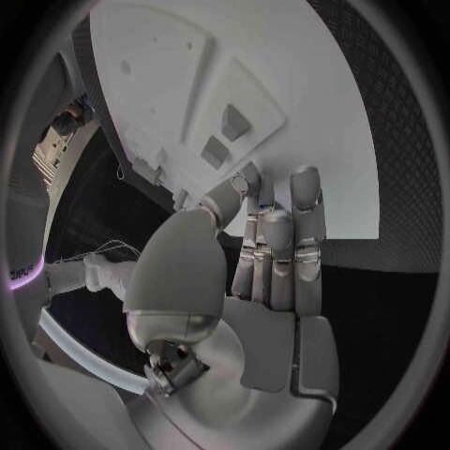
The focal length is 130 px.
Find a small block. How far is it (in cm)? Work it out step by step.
Position in the image: (215, 152)
Edges: (206, 145), (224, 160)
Span in pixels = sqrt((224 - 206)**2 + (160 - 145)**2) = 23 px
Actual span ~ 2.0 cm
Depth = focal length * actual span / span in pixels = 130 * 2.0 / 23 = 11.3 cm
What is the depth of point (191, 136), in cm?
13.1
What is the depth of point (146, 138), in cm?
15.3
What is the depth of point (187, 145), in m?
0.146
